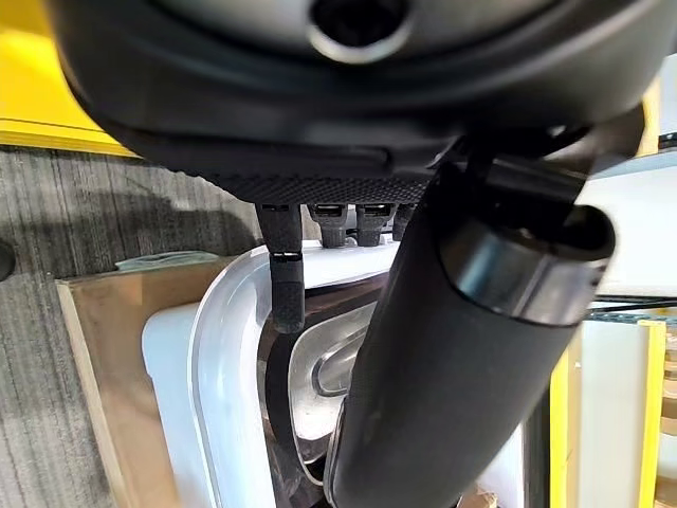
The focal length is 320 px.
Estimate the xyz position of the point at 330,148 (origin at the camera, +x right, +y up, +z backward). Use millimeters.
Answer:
(-4, 21, -57)

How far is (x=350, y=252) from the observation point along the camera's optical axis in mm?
212

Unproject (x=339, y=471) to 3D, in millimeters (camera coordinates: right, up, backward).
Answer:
(-4, -60, -94)

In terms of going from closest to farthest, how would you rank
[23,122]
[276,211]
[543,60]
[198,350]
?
[543,60] → [276,211] → [198,350] → [23,122]

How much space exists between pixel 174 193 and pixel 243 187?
21.90 inches

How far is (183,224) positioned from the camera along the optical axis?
566 mm

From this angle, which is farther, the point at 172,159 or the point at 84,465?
the point at 84,465

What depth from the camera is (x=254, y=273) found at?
178 mm

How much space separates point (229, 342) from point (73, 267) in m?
0.45

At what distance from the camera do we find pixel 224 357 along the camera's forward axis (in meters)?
0.18

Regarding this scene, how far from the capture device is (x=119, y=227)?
0.51 metres

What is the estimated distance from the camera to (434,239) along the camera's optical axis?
0.06 meters

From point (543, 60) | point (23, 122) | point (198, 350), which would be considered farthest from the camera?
point (23, 122)

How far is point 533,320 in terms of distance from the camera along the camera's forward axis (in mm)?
60

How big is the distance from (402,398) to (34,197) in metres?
0.59

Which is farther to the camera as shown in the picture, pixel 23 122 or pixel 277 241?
pixel 23 122

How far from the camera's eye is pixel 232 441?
186mm

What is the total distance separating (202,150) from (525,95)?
2.12 inches

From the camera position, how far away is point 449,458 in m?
0.08

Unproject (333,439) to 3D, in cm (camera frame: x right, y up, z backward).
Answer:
(-0.7, -5.6, -10.5)

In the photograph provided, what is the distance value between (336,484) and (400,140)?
0.10 metres

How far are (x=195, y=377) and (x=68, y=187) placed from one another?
0.46 metres

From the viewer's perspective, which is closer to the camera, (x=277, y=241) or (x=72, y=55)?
(x=72, y=55)
